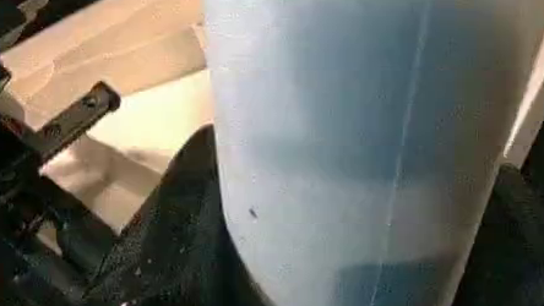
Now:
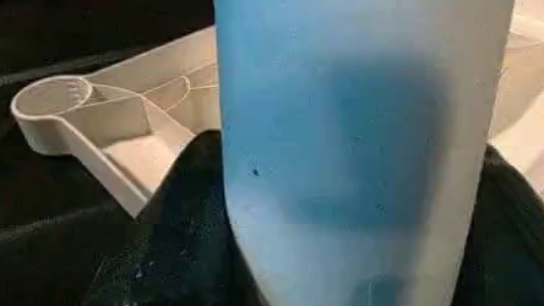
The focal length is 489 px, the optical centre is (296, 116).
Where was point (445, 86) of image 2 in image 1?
moved
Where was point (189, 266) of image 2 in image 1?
on the gripper
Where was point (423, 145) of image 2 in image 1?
moved
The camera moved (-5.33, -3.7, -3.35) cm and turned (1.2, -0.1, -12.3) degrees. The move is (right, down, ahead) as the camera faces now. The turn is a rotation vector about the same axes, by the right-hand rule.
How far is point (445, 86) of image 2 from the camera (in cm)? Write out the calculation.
In image 1: it moved, so can't triangulate
Depth ≈ 6.0 cm
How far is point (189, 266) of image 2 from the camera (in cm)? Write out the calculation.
In image 1: it moves with the camera, so can't triangulate
Depth ≈ 6.5 cm
